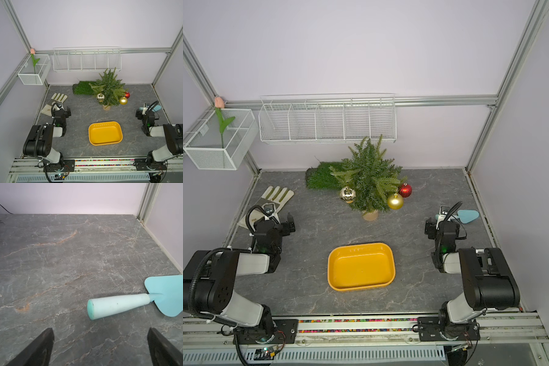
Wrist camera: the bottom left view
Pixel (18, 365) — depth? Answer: 6.6cm
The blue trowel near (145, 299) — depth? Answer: 17.6cm
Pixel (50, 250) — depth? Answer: 26.0cm
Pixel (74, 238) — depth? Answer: 29.4cm
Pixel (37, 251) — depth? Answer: 25.9cm
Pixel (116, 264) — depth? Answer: 24.0cm
